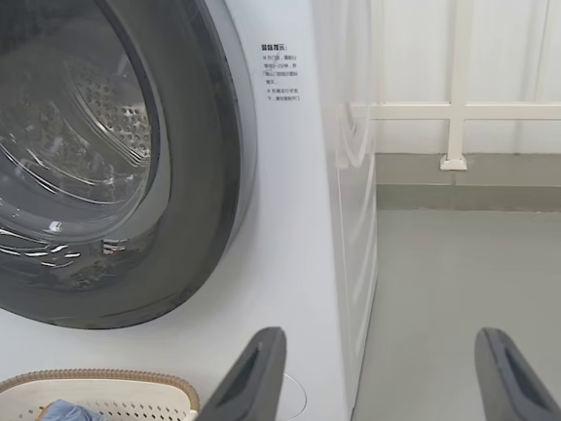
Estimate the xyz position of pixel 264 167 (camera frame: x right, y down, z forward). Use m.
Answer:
(-0.014, -0.039, 0.463)

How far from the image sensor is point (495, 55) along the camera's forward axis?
1122 mm

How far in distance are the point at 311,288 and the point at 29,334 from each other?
0.388 metres

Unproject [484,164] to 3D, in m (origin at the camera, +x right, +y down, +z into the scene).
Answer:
(0.540, -0.126, 1.241)

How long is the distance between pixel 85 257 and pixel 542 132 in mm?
1153

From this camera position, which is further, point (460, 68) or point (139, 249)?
point (460, 68)

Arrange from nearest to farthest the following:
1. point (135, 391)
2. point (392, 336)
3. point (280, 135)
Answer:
1. point (280, 135)
2. point (135, 391)
3. point (392, 336)

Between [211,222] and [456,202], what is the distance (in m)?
0.867

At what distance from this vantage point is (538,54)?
1.091 metres

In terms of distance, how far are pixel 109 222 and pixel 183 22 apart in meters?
0.256

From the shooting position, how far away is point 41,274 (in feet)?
1.833

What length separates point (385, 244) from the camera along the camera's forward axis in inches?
41.59

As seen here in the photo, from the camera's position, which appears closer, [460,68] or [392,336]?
[392,336]

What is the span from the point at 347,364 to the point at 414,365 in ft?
0.639

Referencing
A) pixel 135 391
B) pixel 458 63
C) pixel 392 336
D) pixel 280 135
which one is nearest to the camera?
pixel 280 135

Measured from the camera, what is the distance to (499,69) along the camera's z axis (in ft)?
3.712

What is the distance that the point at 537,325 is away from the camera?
73.8 centimetres

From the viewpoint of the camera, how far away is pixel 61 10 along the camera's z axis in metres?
0.479

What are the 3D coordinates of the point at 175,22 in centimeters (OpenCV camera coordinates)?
(-7.3, -13.3, 37.6)

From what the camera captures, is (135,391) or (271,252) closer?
(271,252)

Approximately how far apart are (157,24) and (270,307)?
293 millimetres

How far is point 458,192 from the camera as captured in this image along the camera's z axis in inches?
45.16

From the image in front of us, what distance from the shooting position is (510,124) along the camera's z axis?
1.231m
